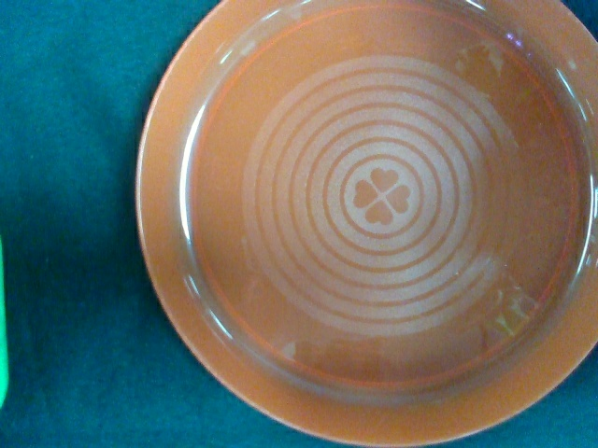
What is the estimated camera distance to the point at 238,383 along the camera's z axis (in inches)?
8.41

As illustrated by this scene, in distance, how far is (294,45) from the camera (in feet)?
0.74

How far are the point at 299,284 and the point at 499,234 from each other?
8.2 centimetres

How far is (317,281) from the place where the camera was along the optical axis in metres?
0.23

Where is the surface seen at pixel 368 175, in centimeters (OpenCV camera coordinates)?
(2.7, -2.0, 22.8)

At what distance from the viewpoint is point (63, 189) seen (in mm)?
230

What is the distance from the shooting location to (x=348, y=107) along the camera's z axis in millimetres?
228

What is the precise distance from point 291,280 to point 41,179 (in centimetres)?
10.8

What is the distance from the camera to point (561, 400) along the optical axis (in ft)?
0.75

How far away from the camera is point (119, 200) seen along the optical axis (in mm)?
230

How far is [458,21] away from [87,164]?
158 mm

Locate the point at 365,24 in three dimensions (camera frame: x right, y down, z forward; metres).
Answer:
(0.026, -0.080, 0.227)

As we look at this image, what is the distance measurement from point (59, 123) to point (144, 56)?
0.04 metres

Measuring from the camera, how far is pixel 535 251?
227 millimetres

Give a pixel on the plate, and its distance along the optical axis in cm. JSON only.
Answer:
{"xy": [374, 214], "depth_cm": 22.8}
